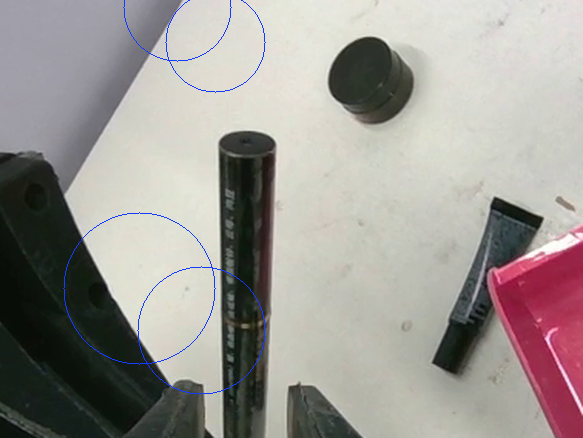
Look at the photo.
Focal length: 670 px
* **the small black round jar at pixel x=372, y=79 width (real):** 5.4 cm
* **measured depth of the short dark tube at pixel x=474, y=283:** 36.3 cm
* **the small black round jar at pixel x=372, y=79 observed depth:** 41.0 cm
